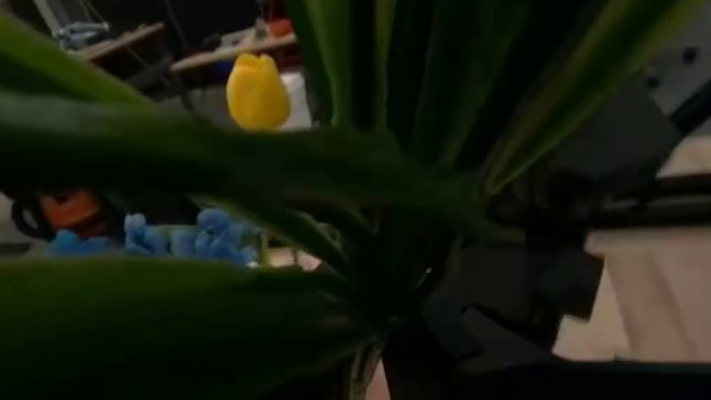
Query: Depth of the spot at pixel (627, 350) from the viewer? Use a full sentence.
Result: The depth of the spot at pixel (627, 350) is 15.7in.
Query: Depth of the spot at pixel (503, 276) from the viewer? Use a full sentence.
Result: The depth of the spot at pixel (503, 276) is 9.0in.
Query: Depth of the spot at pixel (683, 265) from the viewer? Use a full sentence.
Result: The depth of the spot at pixel (683, 265) is 17.9in.
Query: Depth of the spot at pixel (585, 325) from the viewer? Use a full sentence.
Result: The depth of the spot at pixel (585, 325) is 16.9in.
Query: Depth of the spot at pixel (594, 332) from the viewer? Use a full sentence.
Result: The depth of the spot at pixel (594, 332) is 16.6in.
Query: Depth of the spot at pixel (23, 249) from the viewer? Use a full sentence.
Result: The depth of the spot at pixel (23, 249) is 106.8in.
